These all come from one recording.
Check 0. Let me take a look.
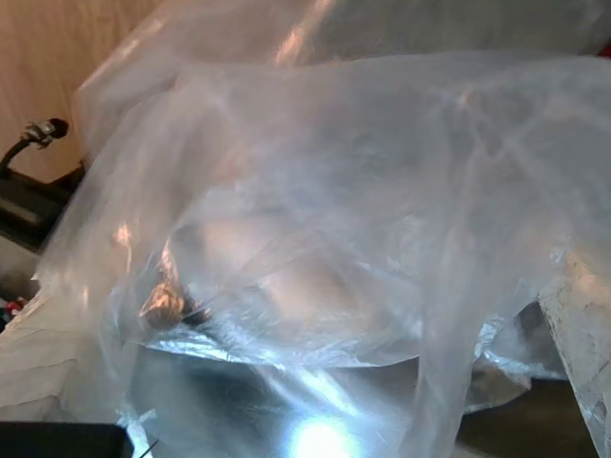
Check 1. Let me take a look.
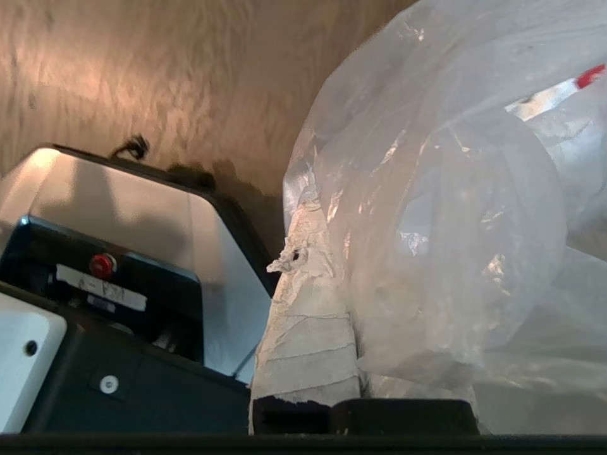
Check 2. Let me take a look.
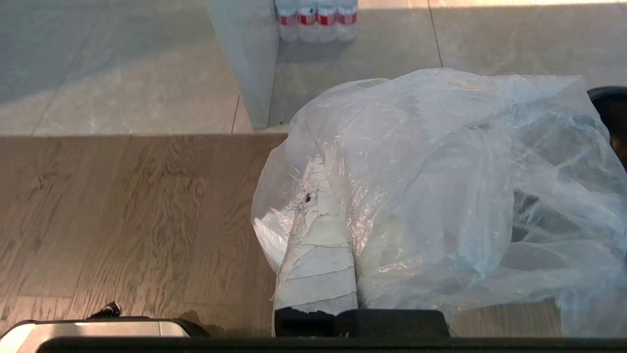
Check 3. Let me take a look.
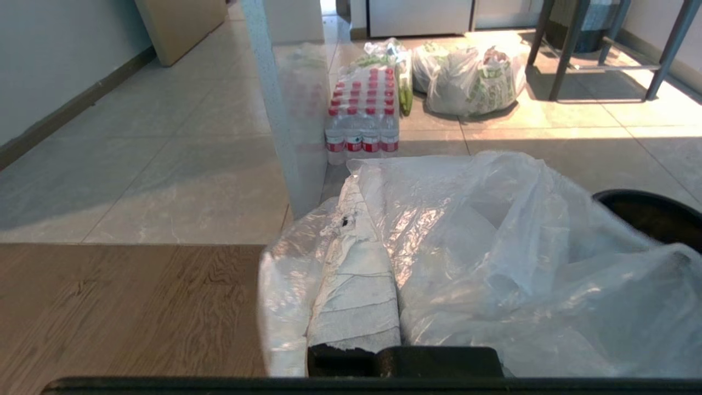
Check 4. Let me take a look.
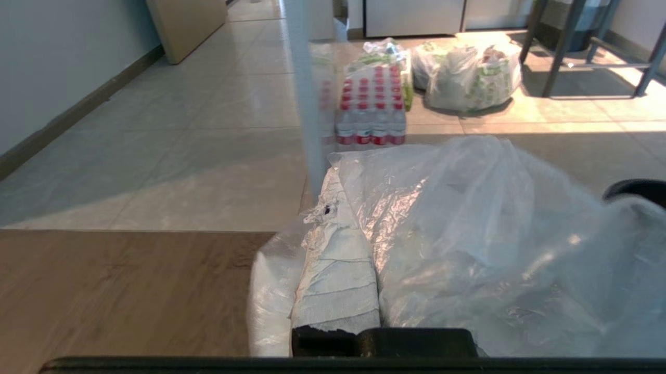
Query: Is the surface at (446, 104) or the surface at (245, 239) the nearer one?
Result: the surface at (245, 239)
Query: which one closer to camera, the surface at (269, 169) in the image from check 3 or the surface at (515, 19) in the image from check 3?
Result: the surface at (269, 169) in the image from check 3
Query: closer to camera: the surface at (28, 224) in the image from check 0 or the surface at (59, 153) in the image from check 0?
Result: the surface at (28, 224) in the image from check 0
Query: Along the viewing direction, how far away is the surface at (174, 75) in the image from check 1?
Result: 74.5 cm
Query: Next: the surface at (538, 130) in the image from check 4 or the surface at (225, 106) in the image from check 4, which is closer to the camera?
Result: the surface at (538, 130) in the image from check 4
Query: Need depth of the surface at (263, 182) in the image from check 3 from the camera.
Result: 124.9 cm
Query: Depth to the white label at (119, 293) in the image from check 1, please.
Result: 52.8 cm
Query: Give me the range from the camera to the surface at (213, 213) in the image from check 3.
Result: 114.2 cm
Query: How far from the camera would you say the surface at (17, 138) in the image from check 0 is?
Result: 80.5 cm
